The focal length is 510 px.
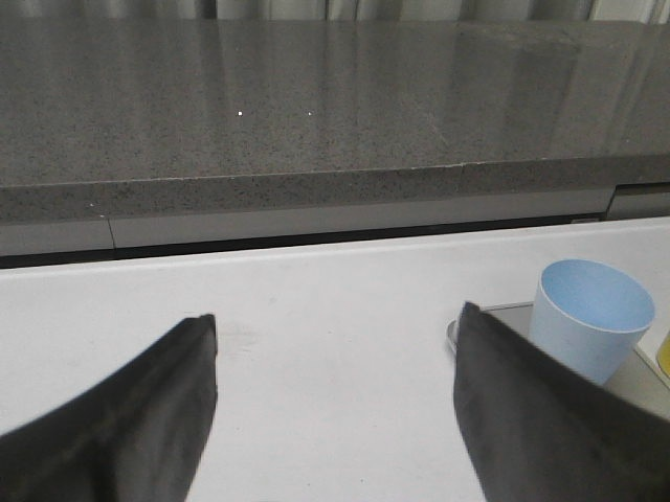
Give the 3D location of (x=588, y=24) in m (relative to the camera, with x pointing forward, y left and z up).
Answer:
(1.111, -0.542, 0.436)

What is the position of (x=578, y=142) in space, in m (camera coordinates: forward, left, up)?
(0.610, -0.286, 0.100)

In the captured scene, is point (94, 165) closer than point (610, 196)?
Yes

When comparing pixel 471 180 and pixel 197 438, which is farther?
pixel 471 180

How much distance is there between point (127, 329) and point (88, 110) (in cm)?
30.4

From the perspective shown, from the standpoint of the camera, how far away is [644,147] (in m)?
0.604

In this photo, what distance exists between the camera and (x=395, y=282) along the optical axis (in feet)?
1.765

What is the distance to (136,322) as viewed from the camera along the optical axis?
47.6cm

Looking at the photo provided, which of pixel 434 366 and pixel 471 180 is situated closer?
pixel 434 366

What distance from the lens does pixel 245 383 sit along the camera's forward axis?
427mm

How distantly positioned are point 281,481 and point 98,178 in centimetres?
32.4

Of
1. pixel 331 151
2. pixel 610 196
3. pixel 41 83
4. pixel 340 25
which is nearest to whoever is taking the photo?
pixel 331 151

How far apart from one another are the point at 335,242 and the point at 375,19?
0.658 m

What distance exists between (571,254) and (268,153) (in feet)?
1.183

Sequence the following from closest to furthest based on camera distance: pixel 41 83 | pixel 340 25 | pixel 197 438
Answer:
1. pixel 197 438
2. pixel 41 83
3. pixel 340 25

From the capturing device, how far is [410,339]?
0.475m

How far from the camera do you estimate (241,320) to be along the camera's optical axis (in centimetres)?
48.4

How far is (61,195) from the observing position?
49.1cm

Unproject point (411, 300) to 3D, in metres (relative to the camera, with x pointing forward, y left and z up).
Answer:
(0.517, -0.077, -0.073)

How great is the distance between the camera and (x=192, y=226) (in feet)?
1.787

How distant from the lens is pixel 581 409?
7.6 centimetres

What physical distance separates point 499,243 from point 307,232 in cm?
22.7
